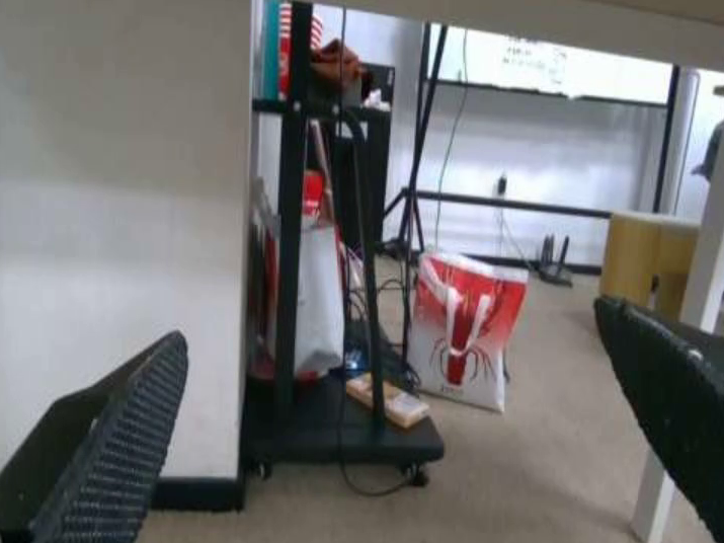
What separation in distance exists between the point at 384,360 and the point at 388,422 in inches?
10.55

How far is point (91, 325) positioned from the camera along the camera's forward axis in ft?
2.573

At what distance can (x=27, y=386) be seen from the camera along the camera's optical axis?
784mm

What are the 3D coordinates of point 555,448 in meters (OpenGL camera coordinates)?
(0.484, -0.333, -1.238)

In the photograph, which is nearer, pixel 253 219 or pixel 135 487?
pixel 135 487

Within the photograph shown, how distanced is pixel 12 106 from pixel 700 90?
133.85 inches

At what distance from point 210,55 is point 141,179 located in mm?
180

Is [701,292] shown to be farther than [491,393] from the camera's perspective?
No

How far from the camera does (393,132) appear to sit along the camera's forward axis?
2.842 metres

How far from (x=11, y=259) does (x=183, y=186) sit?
0.919ft

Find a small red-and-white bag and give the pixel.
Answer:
(464, 343)

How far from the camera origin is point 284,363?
97.3 cm

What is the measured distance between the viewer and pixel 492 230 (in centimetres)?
311.1

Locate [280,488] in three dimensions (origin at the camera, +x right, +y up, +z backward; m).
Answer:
(-0.159, -0.322, -0.959)

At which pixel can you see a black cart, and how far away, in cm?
(371,322), 99.8 cm

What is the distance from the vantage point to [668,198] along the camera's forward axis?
10.155 feet

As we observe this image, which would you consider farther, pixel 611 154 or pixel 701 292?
pixel 611 154

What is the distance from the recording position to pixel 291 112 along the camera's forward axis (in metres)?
0.910

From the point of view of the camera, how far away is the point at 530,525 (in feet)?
3.145
